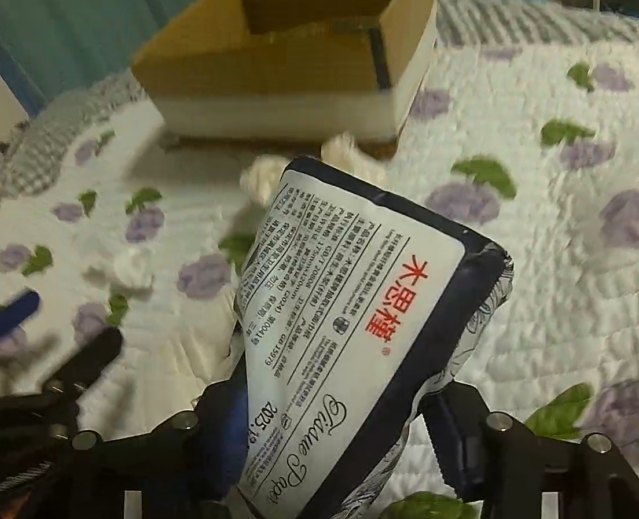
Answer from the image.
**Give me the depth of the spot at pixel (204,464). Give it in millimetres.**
74 mm

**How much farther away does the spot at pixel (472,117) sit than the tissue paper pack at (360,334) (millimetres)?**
163 mm

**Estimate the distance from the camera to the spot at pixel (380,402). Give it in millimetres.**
83 mm

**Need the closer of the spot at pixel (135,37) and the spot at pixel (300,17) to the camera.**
The spot at pixel (300,17)

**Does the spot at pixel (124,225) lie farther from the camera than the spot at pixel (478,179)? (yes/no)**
Yes

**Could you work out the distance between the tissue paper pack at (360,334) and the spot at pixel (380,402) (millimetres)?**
18 mm

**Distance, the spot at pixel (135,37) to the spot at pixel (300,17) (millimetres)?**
1281 mm

